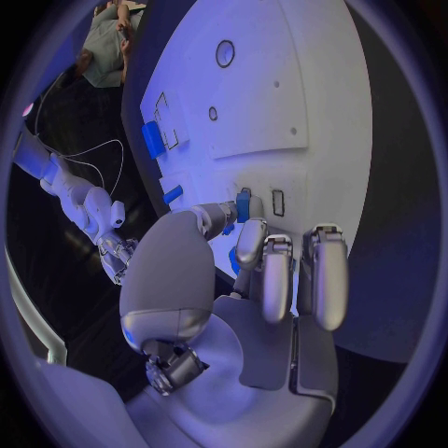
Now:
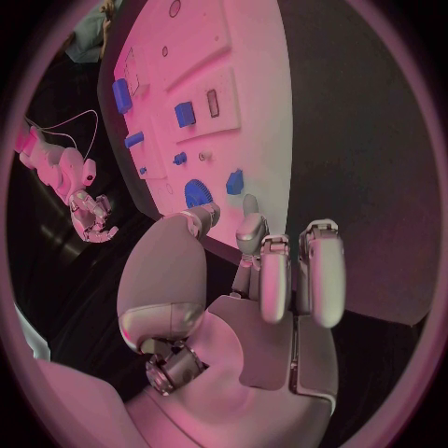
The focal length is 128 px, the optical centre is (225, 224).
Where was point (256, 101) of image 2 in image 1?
[325, 215]
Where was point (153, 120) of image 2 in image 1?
[194, 179]
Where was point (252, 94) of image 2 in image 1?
[322, 208]
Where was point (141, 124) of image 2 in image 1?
[179, 177]
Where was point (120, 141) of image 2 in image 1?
[151, 176]
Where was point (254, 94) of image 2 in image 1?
[324, 208]
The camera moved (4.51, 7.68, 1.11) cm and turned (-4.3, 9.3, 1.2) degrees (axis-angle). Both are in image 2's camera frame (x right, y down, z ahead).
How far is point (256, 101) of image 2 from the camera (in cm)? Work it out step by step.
Same point in image 1: (325, 215)
Lens distortion: too large to triangulate
Depth ~ 9.7 cm
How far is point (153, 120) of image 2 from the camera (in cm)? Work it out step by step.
Same point in image 1: (194, 179)
Lens distortion: too large to triangulate
Depth ~ 18.3 cm
